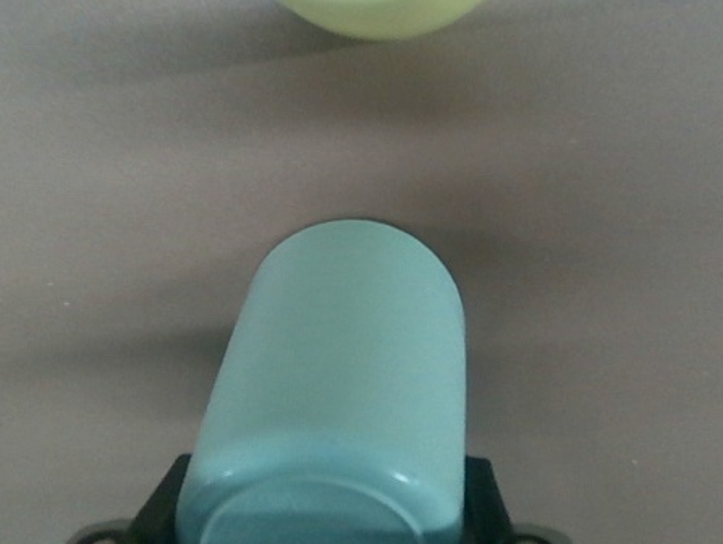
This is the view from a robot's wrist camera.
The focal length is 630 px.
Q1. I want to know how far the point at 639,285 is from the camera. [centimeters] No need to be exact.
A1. 18 cm.

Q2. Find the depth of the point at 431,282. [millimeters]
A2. 173 mm.

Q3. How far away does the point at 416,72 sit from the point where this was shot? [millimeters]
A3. 164 mm.

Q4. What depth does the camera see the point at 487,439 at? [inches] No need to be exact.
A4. 8 in.

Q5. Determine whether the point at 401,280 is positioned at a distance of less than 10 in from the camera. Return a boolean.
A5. True

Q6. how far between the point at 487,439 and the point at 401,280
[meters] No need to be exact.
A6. 0.08 m.

